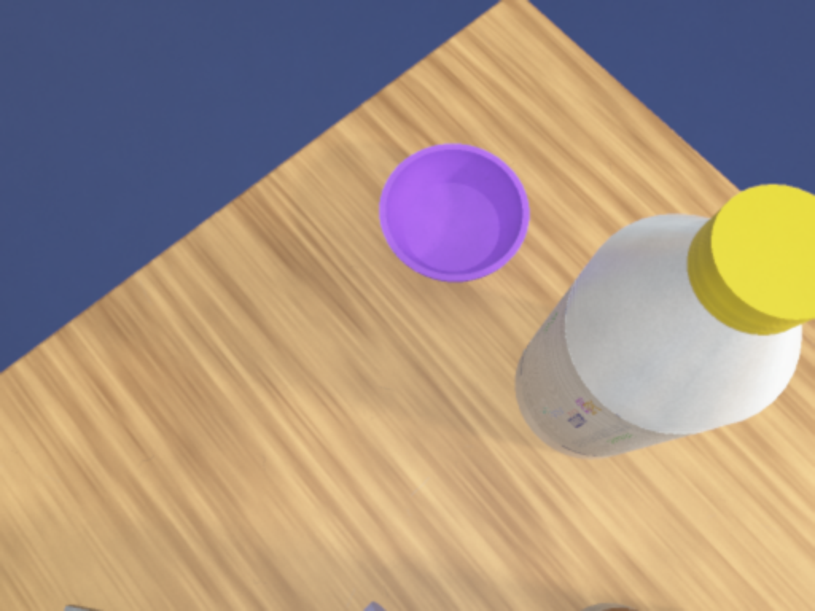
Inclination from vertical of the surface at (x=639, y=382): 29°
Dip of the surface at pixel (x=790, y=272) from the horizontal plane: 0°
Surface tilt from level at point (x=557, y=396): 90°
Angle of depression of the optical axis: 73°
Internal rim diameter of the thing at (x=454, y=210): 5.9 centimeters
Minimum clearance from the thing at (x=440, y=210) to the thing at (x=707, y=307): 2.9 centimeters
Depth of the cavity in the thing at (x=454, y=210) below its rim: 1.7 centimeters
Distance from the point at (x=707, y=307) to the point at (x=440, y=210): 17.6 centimeters
